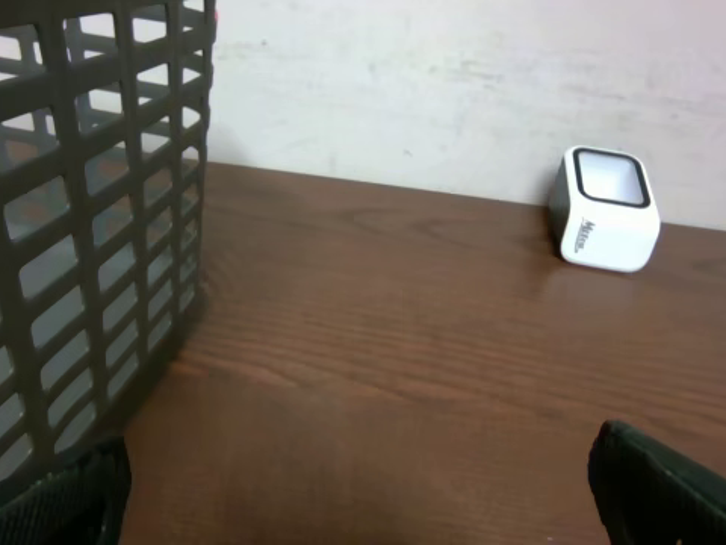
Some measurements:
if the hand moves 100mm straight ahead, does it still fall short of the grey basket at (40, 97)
no
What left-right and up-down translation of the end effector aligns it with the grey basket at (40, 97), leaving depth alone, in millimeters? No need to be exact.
left: 89mm; up: 56mm
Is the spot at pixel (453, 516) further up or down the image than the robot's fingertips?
down
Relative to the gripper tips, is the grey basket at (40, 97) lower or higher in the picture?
higher
